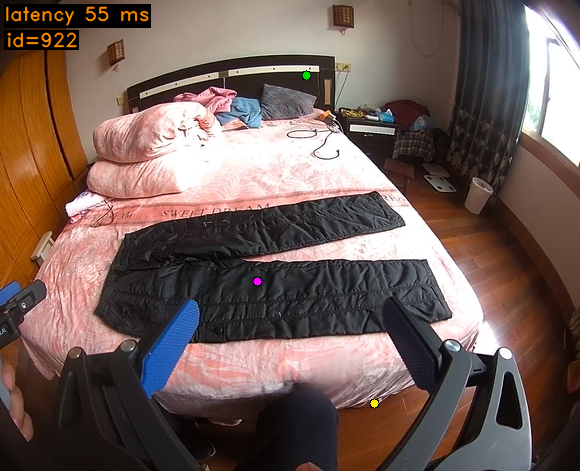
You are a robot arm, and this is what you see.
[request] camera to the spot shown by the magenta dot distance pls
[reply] 0.523 m.
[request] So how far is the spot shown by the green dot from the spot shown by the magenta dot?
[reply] 1.870 m.
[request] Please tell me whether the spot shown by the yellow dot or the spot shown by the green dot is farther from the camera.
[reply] The spot shown by the green dot.
